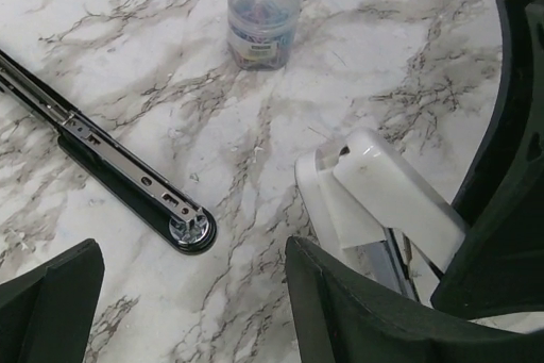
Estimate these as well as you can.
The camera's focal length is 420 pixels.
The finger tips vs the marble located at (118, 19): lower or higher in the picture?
lower
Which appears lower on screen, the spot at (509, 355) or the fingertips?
the spot at (509, 355)
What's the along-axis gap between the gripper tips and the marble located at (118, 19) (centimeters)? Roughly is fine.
30 cm
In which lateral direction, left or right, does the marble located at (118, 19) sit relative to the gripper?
left
